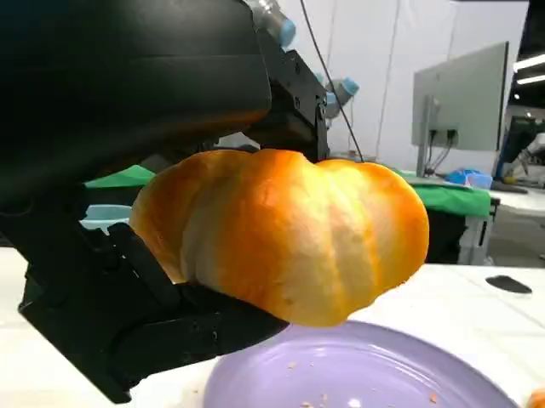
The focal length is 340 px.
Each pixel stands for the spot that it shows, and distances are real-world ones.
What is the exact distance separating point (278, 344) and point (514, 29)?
2570 millimetres

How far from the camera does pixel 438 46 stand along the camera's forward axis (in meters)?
1.974

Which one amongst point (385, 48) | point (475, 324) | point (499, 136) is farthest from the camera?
point (385, 48)

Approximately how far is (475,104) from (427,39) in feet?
3.253

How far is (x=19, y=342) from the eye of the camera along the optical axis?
27.4 cm

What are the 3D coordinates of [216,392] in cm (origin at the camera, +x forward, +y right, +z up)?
(21.0, -3.8, -11.9)

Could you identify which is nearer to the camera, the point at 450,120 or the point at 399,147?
the point at 450,120

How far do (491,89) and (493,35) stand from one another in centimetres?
125.0

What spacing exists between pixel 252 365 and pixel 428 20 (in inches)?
88.77

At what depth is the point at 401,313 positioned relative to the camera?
38.7 centimetres

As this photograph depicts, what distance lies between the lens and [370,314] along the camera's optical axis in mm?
381

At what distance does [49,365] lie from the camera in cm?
25.1

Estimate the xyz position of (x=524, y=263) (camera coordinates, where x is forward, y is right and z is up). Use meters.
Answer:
(2.312, 1.729, -0.406)

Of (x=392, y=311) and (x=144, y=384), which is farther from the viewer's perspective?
(x=392, y=311)

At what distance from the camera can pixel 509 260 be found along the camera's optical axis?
2352 millimetres

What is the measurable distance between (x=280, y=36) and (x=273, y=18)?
0.078m

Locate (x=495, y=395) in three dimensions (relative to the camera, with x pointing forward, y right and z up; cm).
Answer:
(22.7, 14.9, -13.1)

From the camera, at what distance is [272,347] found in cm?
28.2

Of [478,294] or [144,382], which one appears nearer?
[144,382]

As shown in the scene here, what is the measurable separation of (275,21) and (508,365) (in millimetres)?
1472

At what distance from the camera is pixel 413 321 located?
1.215ft

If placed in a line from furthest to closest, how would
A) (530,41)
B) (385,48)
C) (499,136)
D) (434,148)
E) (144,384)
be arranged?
(530,41), (385,48), (434,148), (499,136), (144,384)

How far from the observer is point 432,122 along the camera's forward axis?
1416 mm
